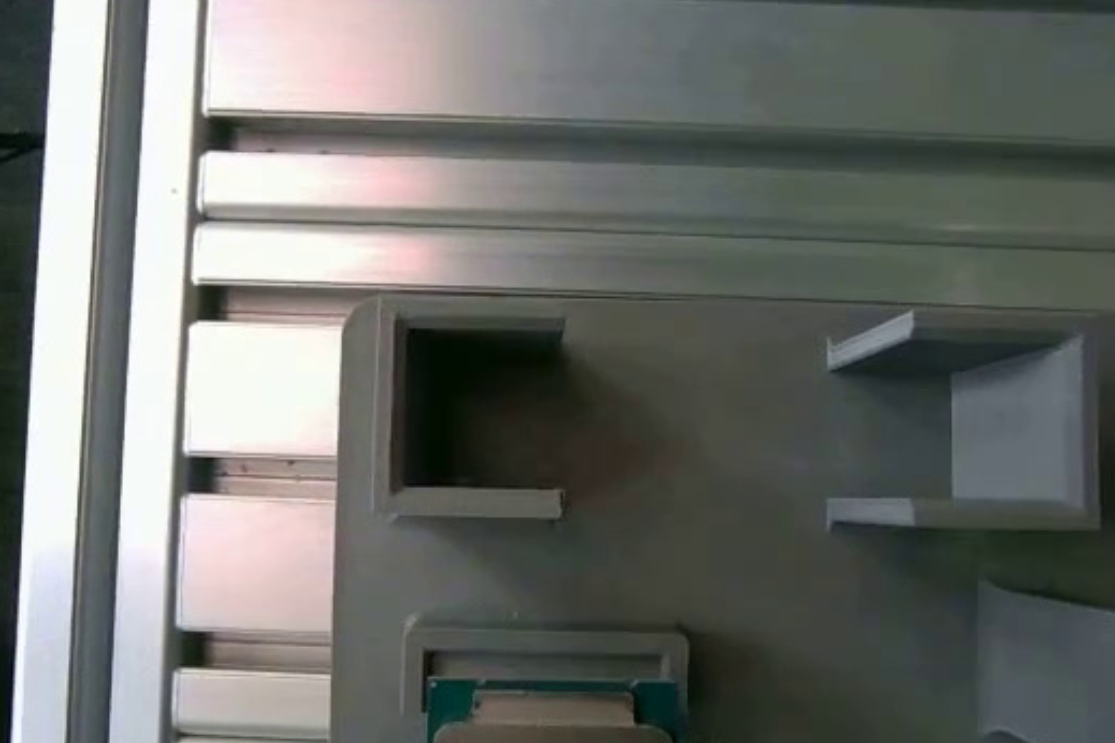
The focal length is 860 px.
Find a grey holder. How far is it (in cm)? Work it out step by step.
Position in the image: (1021, 376)
Opposite edges: (963, 314), (963, 529)
Apparent size = 529 − 314 = 215 px
Physical size ≈ 3.8 cm
Distance = focal length × physical size / apparent size = 860 × 3.8 / 215 = 15.2 cm
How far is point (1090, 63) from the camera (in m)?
0.20
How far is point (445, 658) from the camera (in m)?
0.18
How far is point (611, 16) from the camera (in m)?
0.20
